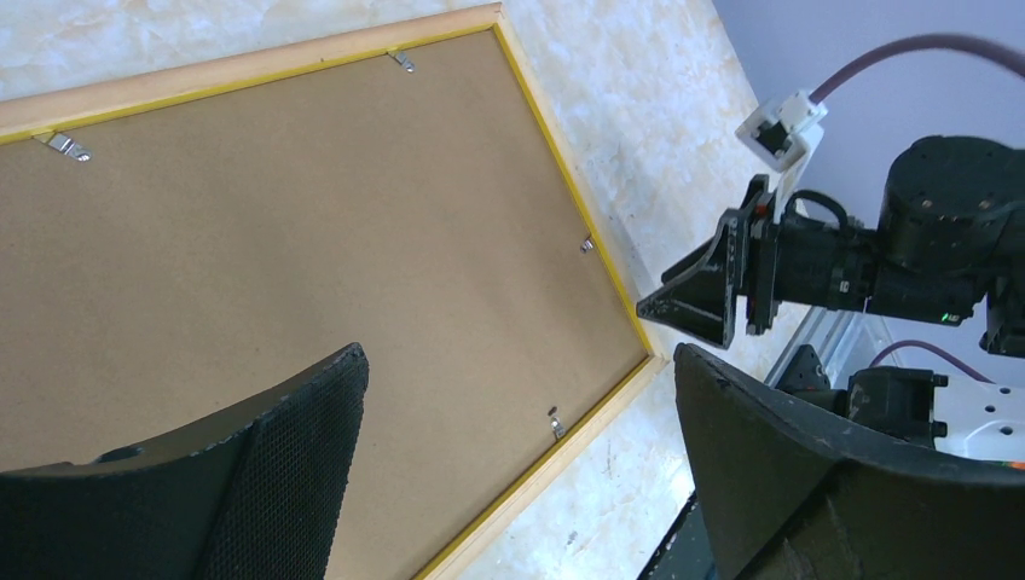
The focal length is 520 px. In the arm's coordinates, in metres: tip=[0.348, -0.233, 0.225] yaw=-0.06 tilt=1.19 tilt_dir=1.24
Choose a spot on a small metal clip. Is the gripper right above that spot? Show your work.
Small metal clip: at (58, 141)
Going straight down, the gripper lands at: (334, 389)
Offset right in the image ≈ -0.146 m
Offset up in the image ≈ 0.115 m
Image right, in the arm's axes = (cos(yaw), sin(yaw)) = (cos(-0.06), sin(-0.06)) = (0.998, -0.060)
Image up, in the arm's axes = (-sin(yaw), cos(yaw)) = (0.060, 0.998)
Move = offset right × image right + offset up × image up = -0.146 × (0.998, -0.060) + 0.115 × (0.060, 0.998) = (-0.139, 0.124) m
Goal = tip + move = (0.348, -0.233) + (-0.139, 0.124) = (0.209, -0.109) m
Distance to move = √((-0.139)² + 0.124²) = 0.186 m
Lined up (within 0.02 m)? 0.186 ≥ 0.02, so no
